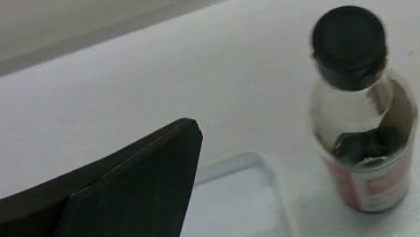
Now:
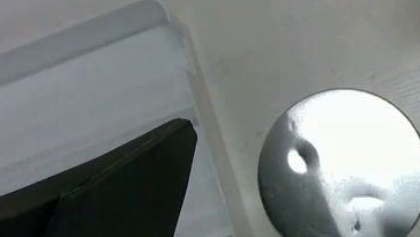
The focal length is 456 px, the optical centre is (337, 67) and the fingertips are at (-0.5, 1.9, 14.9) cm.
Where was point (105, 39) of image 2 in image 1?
[212, 176]
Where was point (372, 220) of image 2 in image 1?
out of view
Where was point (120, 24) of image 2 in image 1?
[226, 166]
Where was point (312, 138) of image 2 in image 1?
out of view
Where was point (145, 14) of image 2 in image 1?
[244, 159]
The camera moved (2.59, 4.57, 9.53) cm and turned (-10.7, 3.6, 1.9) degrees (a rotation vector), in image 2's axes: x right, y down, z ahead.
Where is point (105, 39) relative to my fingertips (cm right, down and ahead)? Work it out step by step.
Same point in image 1: (212, 176)
Lens distortion: small
With the camera's turn undone = (212, 176) rotated by (10.7, -3.6, -1.9) degrees = (187, 95)
Disparity in x = 187 - 105 = 82 px
Pixels from centre = 187 - 337 = -150 px
Depth = (focal length * move right - pixels from centre * move ahead) / disparity = (456 * 2.59 - (-150) * 9.53) / 82 = (1181.04 - (-1429.5)) / 82 = 2610.54 / 82 = 31.8 cm
Right of the camera ≈ -16.4 cm
Down from the camera ≈ -2.0 cm
From the fingertips = (right, down, depth) - fingertips = (-16.4, -2.0, 31.8) - (-0.5, 1.9, 14.9) = (-15.9, -3.9, 16.9) cm
Between the fingers? no
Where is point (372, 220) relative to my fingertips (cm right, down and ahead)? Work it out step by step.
Same point in image 1: out of view, so can't triangulate
Estimated depth ≈ 14.3 cm
Right of the camera = (x - centre x) * depth / focal length = (372 - 337) * 14.3 / 456 = 1.1 cm
Down from the camera = (y - centre y) * depth / focal length = (220 - 67) * 14.3 / 456 = 4.8 cm
From the fingertips = (right, down, depth) - fingertips = (1.1, 4.8, 14.3) - (-0.5, 1.9, 14.9) = (1.6, 2.9, -0.6) cm
Between the fingers? maybe
